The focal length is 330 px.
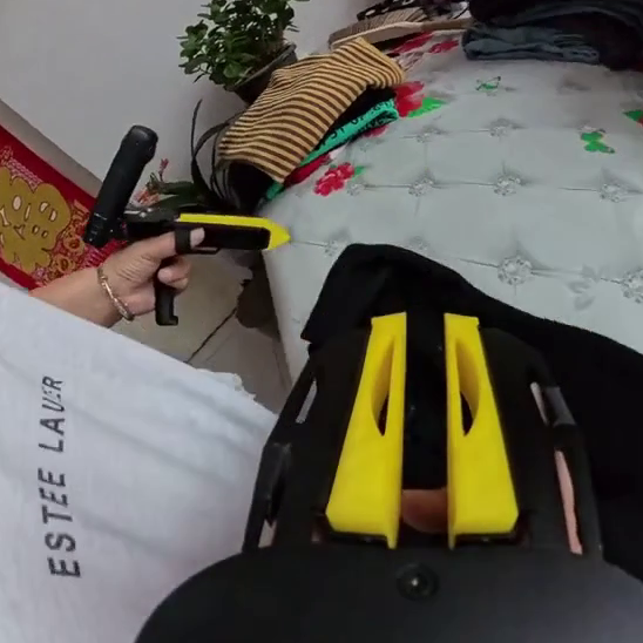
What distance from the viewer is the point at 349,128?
0.59 meters

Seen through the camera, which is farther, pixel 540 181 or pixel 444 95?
pixel 444 95

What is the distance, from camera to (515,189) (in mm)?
342

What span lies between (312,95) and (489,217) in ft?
1.40

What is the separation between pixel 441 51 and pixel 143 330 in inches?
85.85

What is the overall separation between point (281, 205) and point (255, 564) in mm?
681

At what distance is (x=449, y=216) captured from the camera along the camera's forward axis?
38.8 centimetres

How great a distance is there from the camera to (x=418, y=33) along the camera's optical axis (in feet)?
2.57

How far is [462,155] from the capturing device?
424 mm

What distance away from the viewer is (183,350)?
2342mm

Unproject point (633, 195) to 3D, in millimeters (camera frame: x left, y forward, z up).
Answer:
(-333, 237, 148)

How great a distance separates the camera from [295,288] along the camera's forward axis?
1.671ft

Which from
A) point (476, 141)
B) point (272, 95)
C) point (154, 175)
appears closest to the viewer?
point (476, 141)

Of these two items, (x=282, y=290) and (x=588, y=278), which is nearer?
(x=588, y=278)

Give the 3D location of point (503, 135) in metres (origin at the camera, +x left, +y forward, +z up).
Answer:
(-0.255, 0.392, 0.284)

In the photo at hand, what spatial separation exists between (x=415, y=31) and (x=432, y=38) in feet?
0.21

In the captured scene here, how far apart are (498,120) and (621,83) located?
0.23 m

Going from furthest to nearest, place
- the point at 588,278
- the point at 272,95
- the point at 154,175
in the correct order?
the point at 154,175
the point at 272,95
the point at 588,278

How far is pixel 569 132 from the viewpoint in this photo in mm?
322

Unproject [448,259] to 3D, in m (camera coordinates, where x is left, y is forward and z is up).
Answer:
(-0.145, 0.359, 0.073)

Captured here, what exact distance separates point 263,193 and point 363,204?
1.017 ft

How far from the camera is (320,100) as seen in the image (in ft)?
1.80
